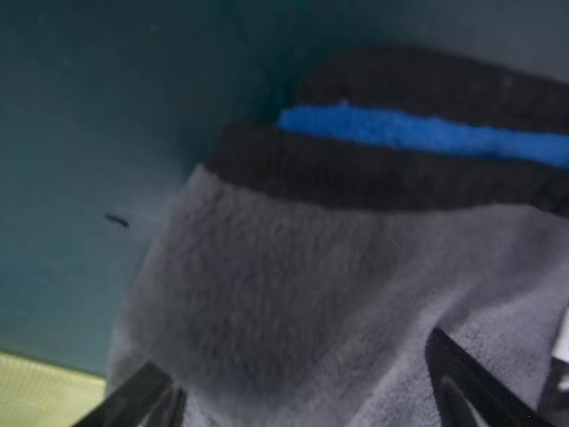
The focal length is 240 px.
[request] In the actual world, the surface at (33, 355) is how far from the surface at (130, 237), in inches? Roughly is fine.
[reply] about 4 inches
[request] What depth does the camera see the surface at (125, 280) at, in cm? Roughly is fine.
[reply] about 11 centimeters
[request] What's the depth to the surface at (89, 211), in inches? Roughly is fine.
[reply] about 3 inches
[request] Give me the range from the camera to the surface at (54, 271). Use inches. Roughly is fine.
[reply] about 4 inches
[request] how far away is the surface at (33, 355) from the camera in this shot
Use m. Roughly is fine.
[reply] about 0.14 meters
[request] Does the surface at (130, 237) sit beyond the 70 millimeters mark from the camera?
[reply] yes
